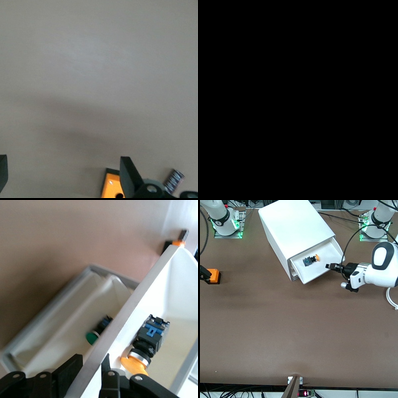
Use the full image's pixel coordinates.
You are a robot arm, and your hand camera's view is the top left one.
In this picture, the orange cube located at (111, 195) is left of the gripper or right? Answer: right
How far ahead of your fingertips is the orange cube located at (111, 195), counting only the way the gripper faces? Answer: 28.6 centimetres
